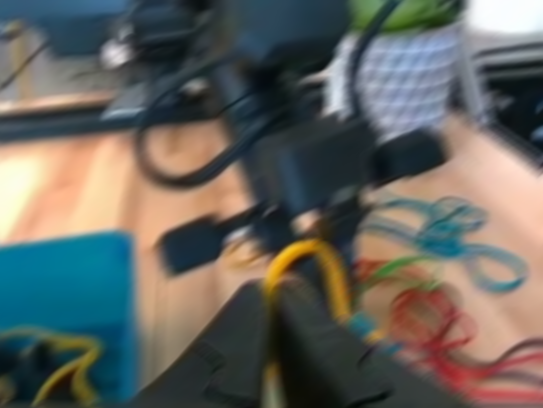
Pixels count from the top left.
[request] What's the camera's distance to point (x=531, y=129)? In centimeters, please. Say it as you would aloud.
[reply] seventy-two centimetres
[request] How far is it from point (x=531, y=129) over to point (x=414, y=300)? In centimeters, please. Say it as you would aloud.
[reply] fifty centimetres
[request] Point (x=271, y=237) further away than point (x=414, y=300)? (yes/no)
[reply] no
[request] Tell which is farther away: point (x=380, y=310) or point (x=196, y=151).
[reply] point (x=196, y=151)
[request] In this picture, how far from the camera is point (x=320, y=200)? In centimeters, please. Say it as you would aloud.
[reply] twenty-five centimetres
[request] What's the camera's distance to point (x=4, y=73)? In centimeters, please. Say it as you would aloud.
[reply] three hundred sixty-one centimetres
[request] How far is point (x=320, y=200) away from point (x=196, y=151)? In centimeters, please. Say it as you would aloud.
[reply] thirty-five centimetres
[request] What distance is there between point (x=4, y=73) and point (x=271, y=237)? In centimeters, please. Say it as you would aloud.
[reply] four hundred four centimetres
